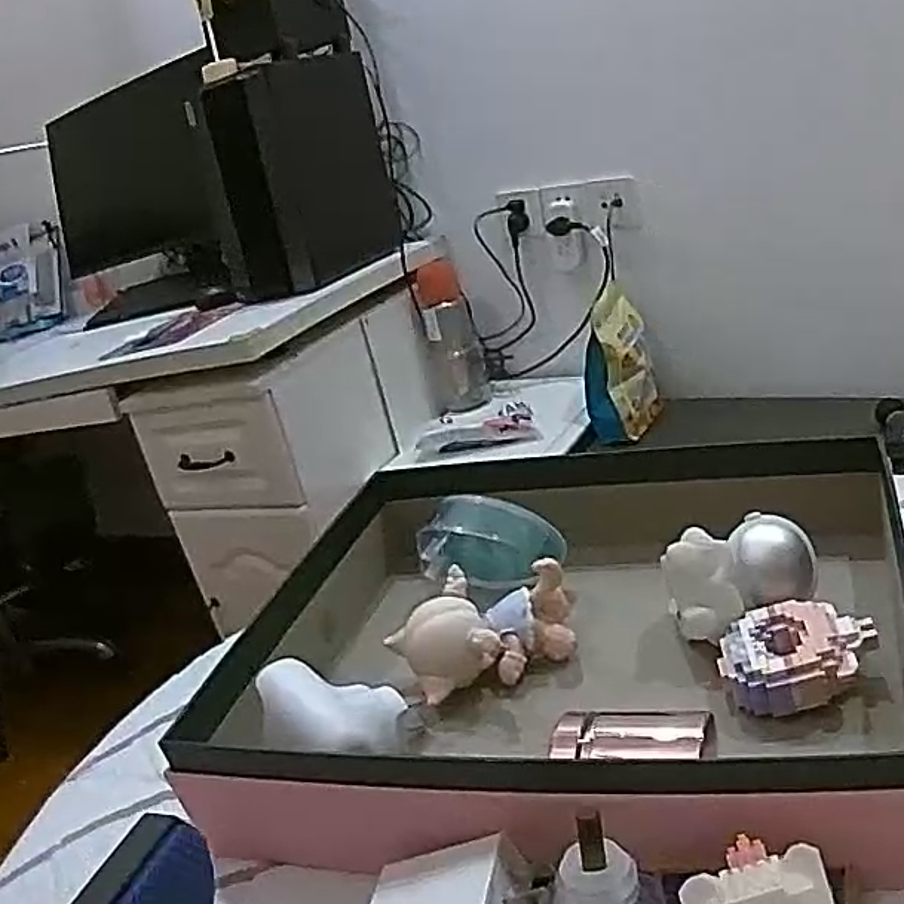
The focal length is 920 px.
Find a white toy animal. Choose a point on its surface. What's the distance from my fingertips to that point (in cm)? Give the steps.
Where the fingertips would meet: pixel (596, 819), depth ≈ 12.9 cm
White toy animal: pixel (699, 585), depth ≈ 38.2 cm
Forward = object depth - fingertip depth = 38.2 - 12.9 = 25.3 cm
Right of the fingertips ≈ 4.5 cm
Down from the fingertips ≈ -2.9 cm
Distance = sqrt(forward^2 + right^2 + down^2) = sqrt(25.3^2 + 4.5^2 + (-2.9)^2) = 25.9 cm
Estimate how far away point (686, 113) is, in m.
1.291
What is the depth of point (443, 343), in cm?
150.3
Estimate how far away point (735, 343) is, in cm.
146.4
